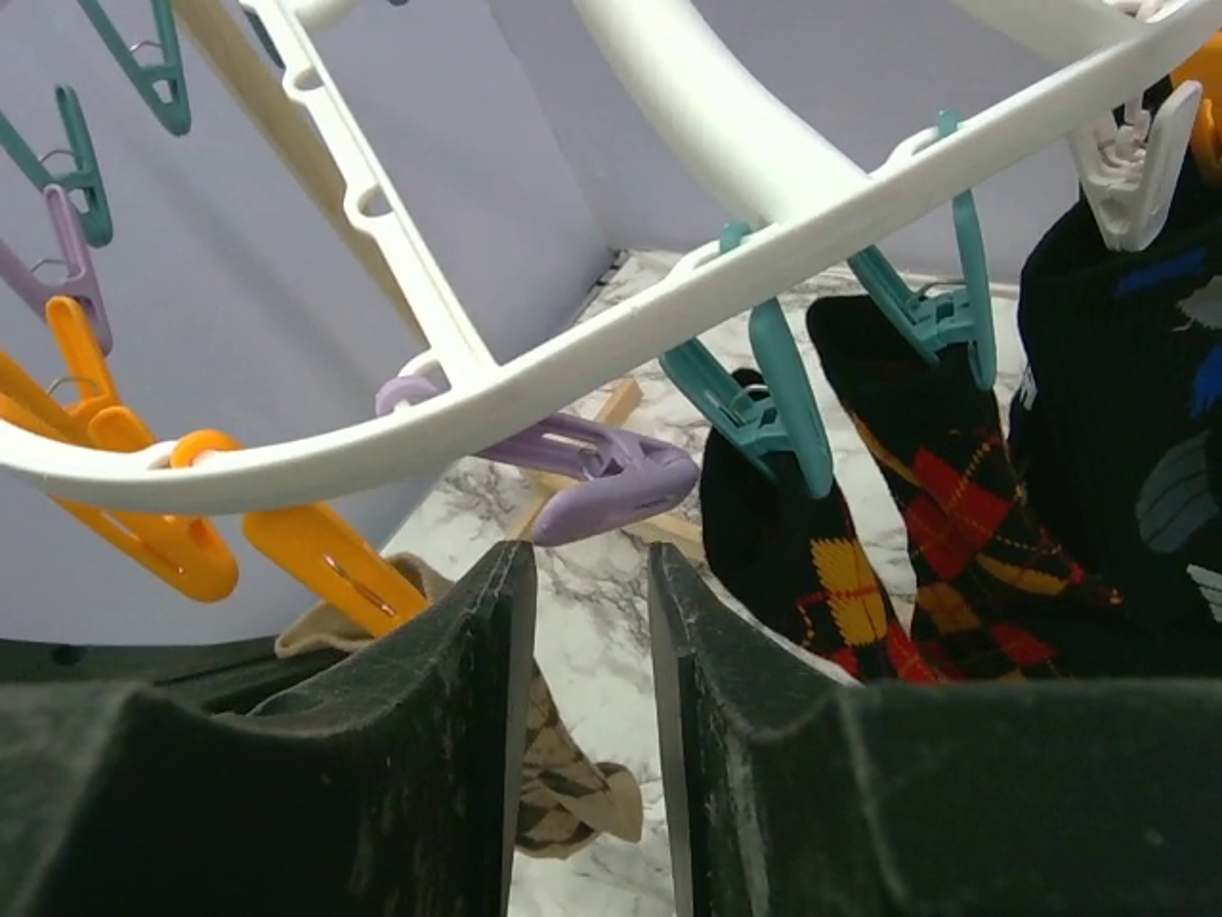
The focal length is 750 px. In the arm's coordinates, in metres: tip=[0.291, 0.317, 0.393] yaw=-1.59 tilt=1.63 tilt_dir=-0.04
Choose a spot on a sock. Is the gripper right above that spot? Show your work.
Sock: at (1152, 469)
Where the gripper would land: below the image
Offset right in the image ≈ 0.158 m
Offset up in the image ≈ 0.097 m
Image right, in the arm's axes = (cos(yaw), sin(yaw)) = (cos(-1.59), sin(-1.59)) = (-0.019, -1.000)
Image up, in the arm's axes = (-sin(yaw), cos(yaw)) = (1.000, -0.019)
Move = offset right * image right + offset up * image up = 0.158 * (-0.019, -1.000) + 0.097 * (1.000, -0.019) = (0.094, -0.160) m
New position = tip + move = (0.291, 0.317) + (0.094, -0.160) = (0.385, 0.157) m
Distance to move = sqrt(0.094^2 + (-0.160)^2) = 0.186 m
Lined up (within 0.02 m)? 0.186 >= 0.02, so no
